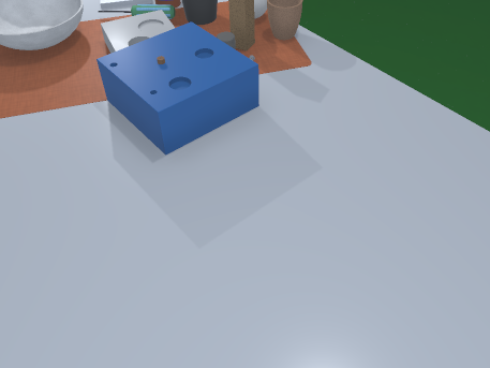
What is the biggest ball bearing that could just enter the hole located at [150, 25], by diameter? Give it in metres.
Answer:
0.038
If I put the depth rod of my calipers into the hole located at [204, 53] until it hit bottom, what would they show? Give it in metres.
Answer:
0.006
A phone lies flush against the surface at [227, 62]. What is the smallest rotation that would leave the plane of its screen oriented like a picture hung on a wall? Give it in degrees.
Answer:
90
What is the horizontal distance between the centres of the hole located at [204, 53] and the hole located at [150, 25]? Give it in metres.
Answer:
0.162
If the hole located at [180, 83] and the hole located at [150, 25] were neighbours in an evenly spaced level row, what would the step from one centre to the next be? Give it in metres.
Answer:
0.210
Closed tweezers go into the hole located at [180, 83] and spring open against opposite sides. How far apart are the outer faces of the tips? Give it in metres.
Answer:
0.026
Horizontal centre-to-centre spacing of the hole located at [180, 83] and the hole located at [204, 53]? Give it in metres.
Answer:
0.069
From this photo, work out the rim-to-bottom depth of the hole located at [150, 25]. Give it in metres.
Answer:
0.004
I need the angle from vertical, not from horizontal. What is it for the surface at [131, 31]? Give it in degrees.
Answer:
89
